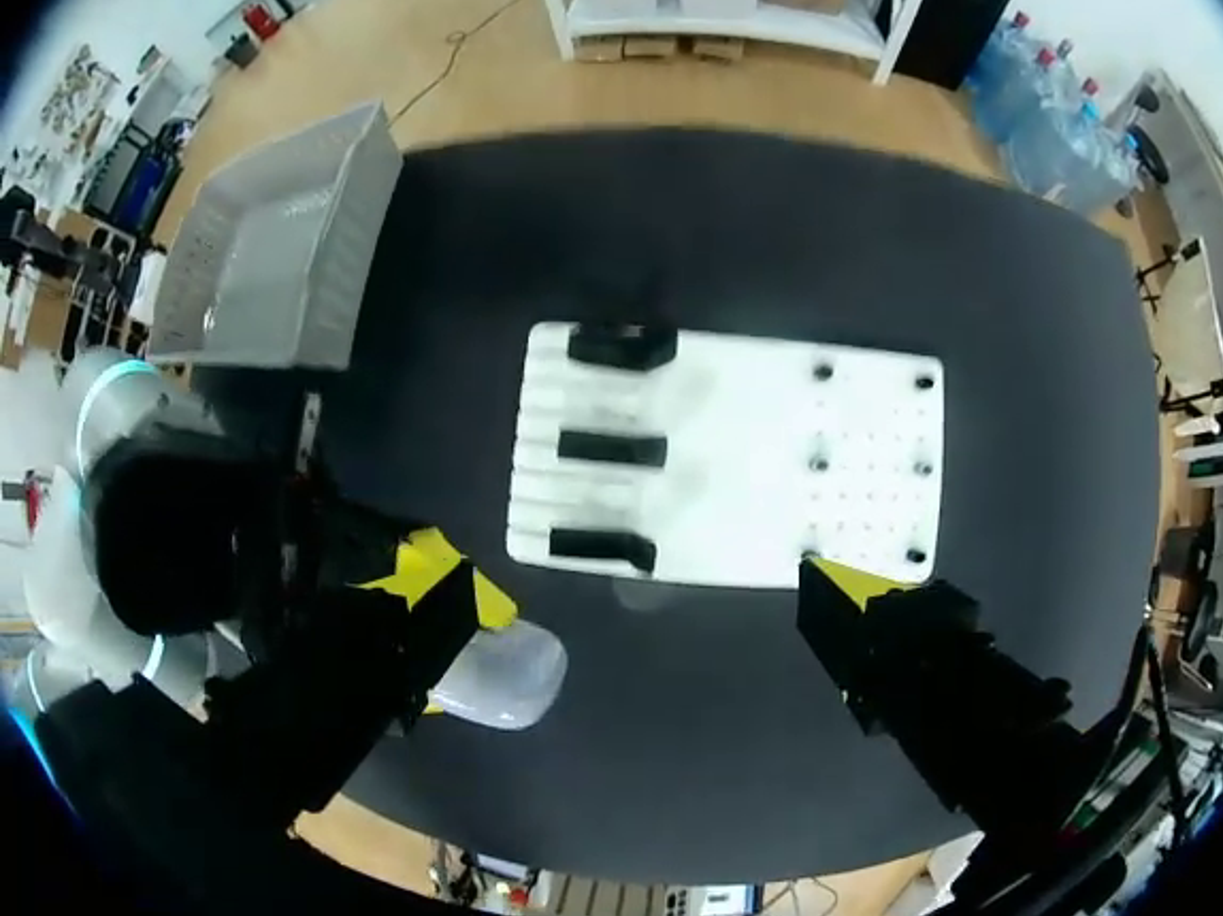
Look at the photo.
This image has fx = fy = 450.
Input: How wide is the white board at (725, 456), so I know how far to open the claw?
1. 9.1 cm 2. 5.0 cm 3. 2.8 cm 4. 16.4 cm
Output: 4.
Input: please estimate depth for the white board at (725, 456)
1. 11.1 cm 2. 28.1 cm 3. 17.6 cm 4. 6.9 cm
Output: 2.
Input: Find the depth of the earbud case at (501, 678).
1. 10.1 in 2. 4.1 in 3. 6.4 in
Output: 2.
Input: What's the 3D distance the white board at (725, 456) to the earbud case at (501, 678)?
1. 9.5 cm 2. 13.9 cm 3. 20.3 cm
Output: 3.
